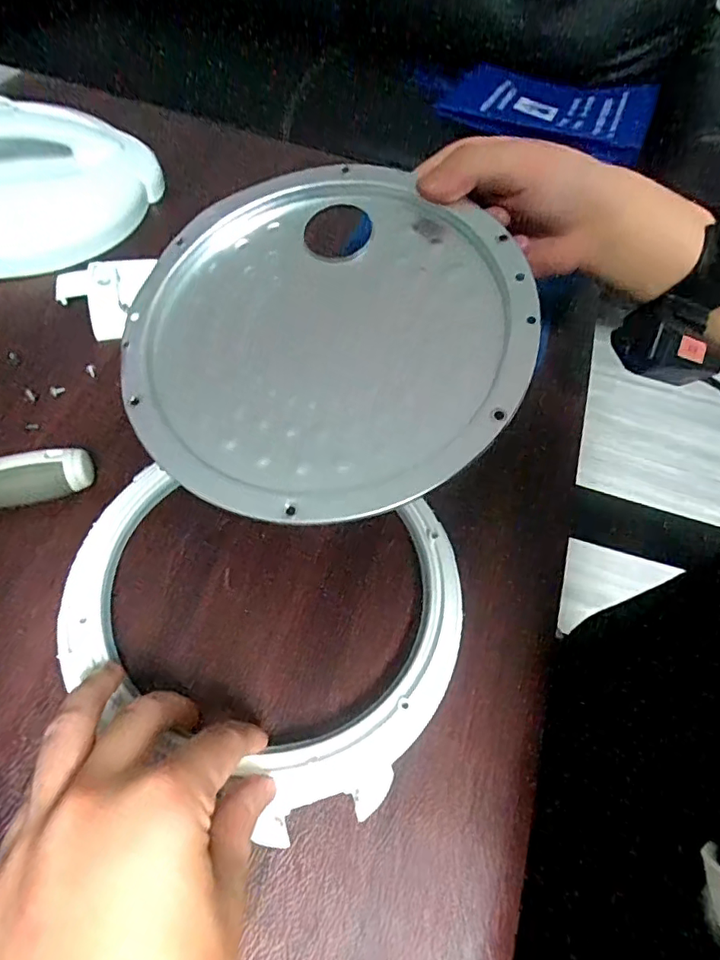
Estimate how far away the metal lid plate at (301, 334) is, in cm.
25.1
